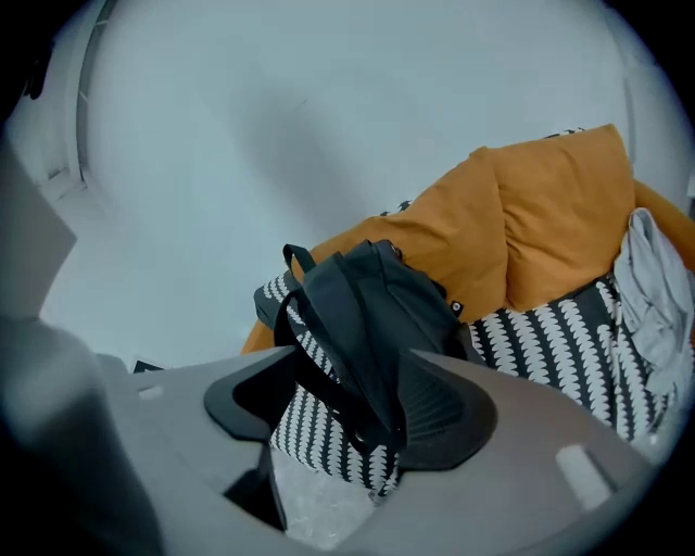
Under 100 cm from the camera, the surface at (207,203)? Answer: yep
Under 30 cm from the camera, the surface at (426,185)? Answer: nope
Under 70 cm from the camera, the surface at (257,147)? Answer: yep
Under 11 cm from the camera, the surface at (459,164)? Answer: nope
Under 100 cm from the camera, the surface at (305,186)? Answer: yep
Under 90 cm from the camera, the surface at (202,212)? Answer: yep
